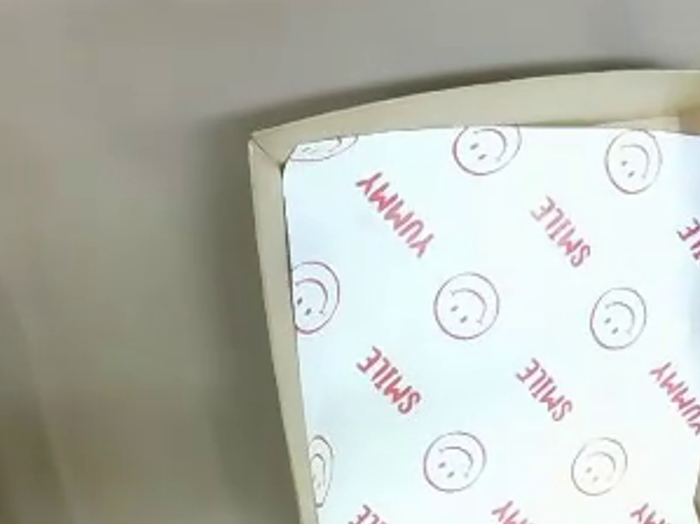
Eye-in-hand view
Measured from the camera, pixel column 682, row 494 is 241 millimetres away.
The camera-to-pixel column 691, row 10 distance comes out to 220 millimetres.
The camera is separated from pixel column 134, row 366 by 210 millimetres.
